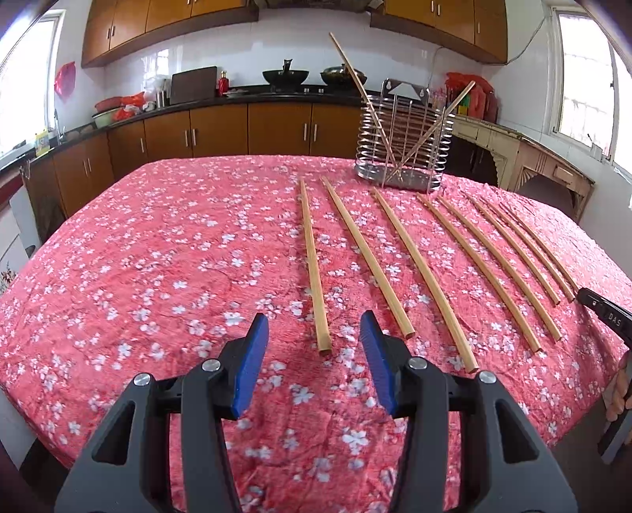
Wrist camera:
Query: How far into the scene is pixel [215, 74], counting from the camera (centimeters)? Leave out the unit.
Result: 137.9
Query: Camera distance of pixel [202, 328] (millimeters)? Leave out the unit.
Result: 127
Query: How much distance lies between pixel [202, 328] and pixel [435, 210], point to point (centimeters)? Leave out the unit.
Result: 28.0
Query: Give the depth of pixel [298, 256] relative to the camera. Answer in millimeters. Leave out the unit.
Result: 189
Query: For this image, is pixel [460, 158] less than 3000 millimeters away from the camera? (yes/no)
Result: Yes.
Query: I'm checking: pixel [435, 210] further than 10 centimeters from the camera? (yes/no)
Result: Yes.
